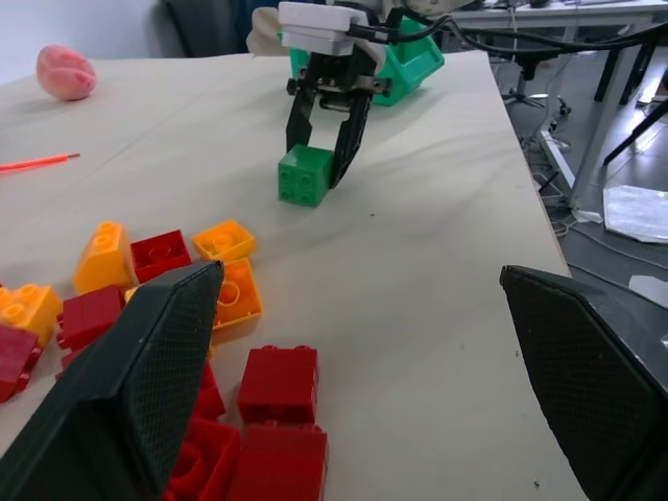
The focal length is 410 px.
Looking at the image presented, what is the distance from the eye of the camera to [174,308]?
0.240 feet

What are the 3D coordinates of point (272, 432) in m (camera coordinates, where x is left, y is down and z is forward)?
(0.023, 0.069, 0.155)

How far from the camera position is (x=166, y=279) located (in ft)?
0.273

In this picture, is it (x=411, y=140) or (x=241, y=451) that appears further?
(x=411, y=140)

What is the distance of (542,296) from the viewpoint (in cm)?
8.5

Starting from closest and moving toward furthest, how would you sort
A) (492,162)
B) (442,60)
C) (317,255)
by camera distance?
1. (317,255)
2. (492,162)
3. (442,60)

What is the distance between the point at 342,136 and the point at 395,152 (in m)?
0.089

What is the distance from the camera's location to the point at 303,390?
16.6cm

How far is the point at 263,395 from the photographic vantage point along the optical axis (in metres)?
0.166

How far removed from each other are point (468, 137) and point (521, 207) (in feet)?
0.455

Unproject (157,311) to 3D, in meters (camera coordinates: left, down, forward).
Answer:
(0.030, 0.010, 0.070)

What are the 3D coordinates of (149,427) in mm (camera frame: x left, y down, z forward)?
(28, 27, 63)

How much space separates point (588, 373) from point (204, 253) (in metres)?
0.218

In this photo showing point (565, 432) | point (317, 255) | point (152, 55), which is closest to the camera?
point (565, 432)

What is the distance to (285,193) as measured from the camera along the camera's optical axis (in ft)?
1.042

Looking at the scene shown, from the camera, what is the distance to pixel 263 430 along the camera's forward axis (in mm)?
156

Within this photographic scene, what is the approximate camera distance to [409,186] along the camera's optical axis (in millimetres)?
342

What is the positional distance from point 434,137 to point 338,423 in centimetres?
32.9

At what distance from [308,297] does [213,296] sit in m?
0.142

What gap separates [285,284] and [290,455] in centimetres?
11.6

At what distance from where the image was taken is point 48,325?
0.714 feet

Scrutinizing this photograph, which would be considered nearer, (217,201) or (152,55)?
(217,201)
